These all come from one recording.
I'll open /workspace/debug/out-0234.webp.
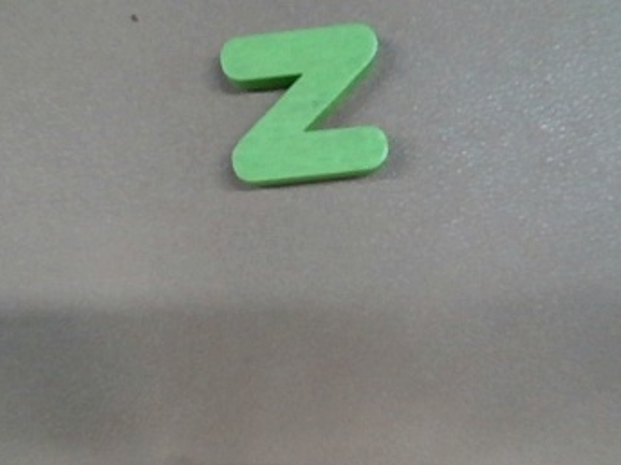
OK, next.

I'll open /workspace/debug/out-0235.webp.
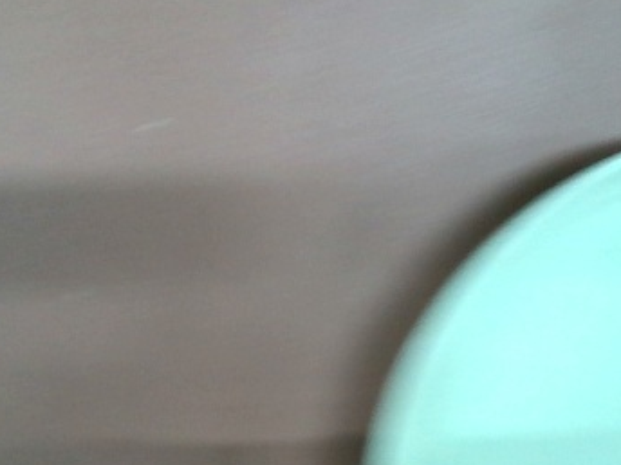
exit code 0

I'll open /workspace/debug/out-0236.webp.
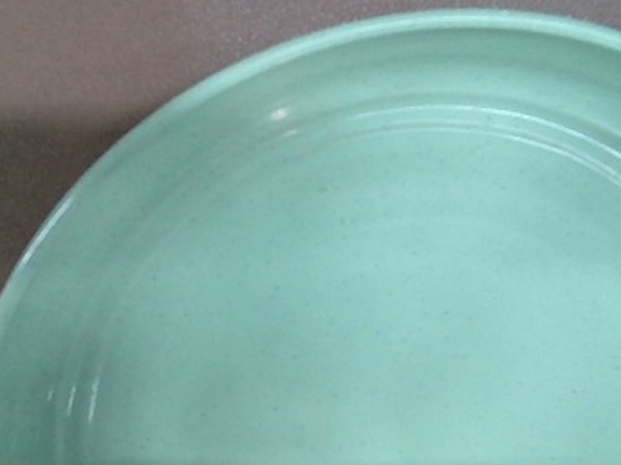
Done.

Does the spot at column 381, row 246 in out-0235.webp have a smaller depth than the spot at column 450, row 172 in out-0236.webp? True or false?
False.
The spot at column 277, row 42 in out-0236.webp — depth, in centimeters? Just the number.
14.9
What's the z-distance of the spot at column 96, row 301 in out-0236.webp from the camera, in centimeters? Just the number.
14.3
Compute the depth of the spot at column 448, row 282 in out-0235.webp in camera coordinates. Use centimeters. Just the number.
19.7
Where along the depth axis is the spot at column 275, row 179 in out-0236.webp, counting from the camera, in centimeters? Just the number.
14.7
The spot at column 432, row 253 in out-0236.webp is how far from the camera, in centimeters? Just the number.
15.4
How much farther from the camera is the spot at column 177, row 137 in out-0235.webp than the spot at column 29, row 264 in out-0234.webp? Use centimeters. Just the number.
3.9
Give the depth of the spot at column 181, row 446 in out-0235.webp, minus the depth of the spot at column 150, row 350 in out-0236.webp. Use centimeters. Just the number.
4.8
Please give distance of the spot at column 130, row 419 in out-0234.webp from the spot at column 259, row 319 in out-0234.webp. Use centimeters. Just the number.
3.6
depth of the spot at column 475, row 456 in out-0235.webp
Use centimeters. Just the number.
19.8
